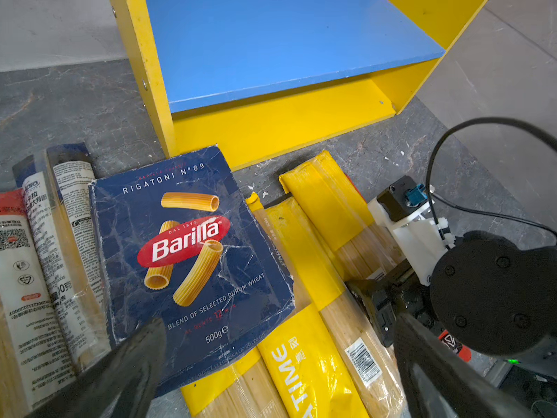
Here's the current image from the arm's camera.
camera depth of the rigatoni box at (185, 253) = 0.226 meters.
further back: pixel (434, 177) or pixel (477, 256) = Pixel (434, 177).
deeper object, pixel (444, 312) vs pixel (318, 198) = Pixel (318, 198).
